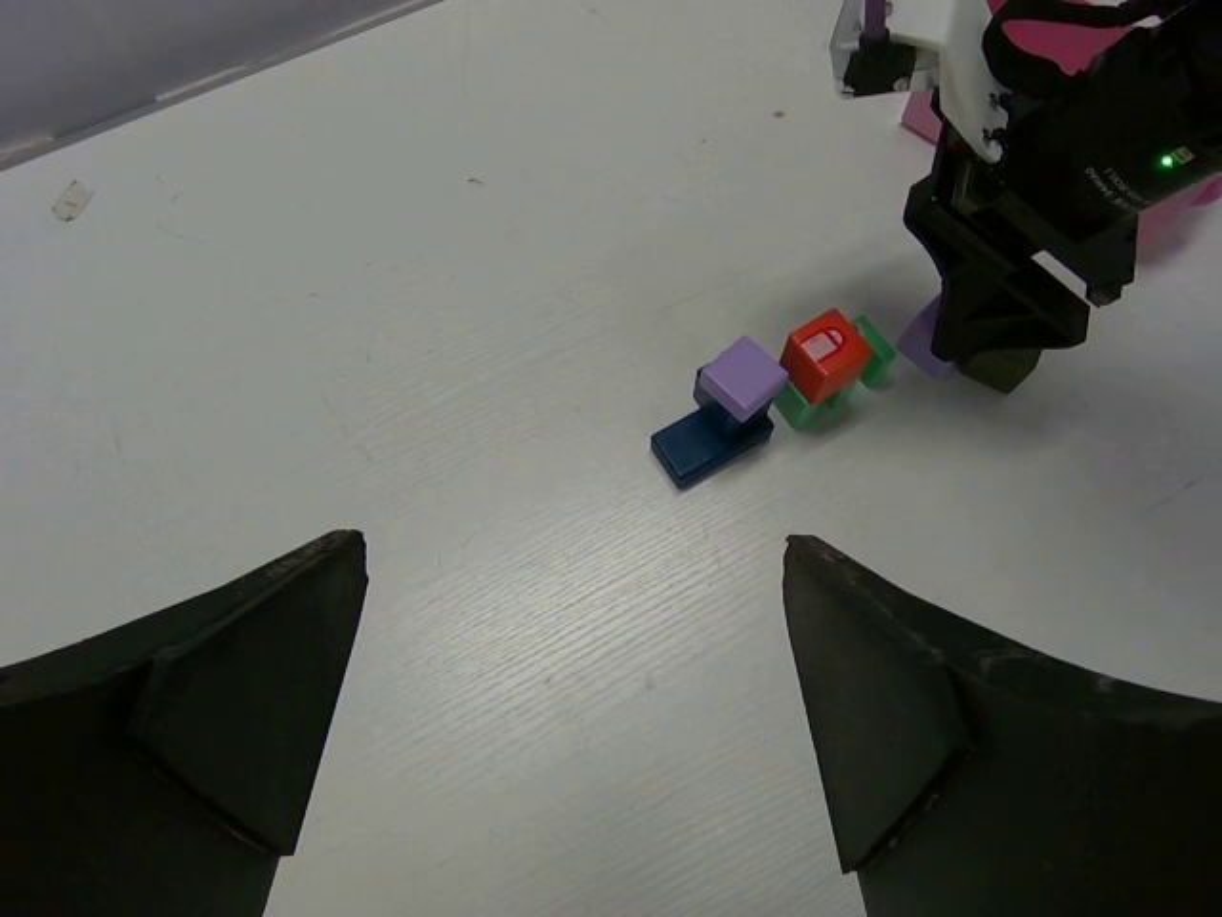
Q: Is the red-orange block located at <825, 358> too wide to fit between gripper fingers opened all the way to 6 cm?
A: No.
Q: In this image, would the cube located at <690, 449> be right or left of the green block located at <884, 354>?
A: left
Q: Could you work out how the cube located at <690, 449> must move to reach the purple block located at <745, 377>, in terms of the camera's left/right, up/down and forward/back? Report lengths in cm. Use signs: + is right and up and forward.
A: (2.2, 3.4, -3.5)
Q: The gripper's maximum opening is 5 cm. Is the purple block located at <745, 377> too wide to go between the fingers?
A: No.
